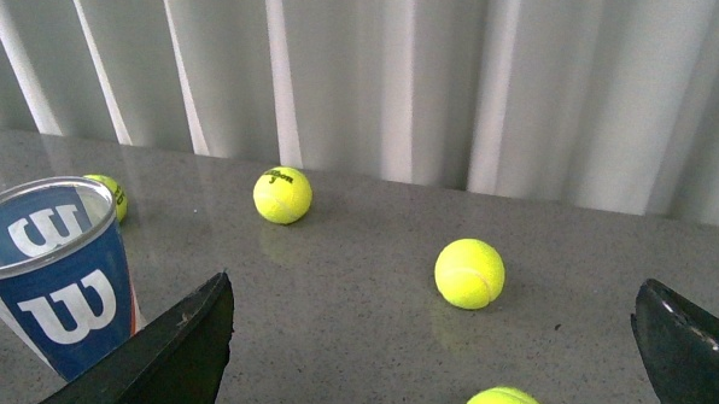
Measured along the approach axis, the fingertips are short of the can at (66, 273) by 9.8 centimetres.
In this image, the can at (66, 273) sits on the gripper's left.
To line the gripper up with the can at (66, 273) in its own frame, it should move 16.0 centimetres to the left and 8.1 centimetres down.
